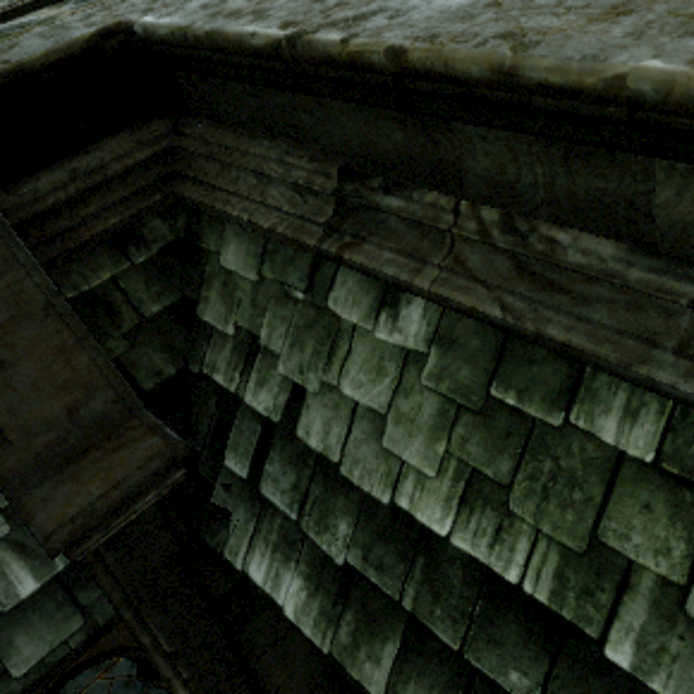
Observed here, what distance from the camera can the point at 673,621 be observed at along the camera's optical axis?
251cm

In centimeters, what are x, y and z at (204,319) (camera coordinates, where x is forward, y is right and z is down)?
(449, -82, -18)

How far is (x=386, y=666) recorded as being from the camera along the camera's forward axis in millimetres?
3334

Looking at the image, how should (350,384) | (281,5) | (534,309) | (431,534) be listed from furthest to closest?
(281,5) → (350,384) → (431,534) → (534,309)

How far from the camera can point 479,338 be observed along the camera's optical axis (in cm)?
310

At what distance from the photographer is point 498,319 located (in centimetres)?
303

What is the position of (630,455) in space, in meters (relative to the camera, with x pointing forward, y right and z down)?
(2.64, 0.98, 0.37)

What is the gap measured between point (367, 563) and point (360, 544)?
9cm

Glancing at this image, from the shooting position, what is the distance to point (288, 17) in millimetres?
3640

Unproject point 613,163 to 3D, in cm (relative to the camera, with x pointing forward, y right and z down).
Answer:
(263, 94, -65)

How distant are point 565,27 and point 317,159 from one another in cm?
154

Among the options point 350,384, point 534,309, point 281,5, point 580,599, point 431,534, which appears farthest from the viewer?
point 281,5

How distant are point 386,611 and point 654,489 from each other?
133 cm

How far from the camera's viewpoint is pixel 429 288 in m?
3.28

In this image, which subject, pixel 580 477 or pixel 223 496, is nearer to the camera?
pixel 580 477

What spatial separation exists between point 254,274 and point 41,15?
6468 mm

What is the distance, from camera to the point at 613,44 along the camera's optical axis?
2406 millimetres

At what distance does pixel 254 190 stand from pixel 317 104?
69 centimetres

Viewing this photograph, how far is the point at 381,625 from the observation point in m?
3.37

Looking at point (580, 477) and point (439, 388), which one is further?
point (439, 388)

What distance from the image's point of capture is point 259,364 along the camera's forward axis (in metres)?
4.08

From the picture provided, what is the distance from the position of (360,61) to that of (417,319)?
3.67 ft

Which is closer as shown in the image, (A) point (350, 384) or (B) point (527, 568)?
(B) point (527, 568)
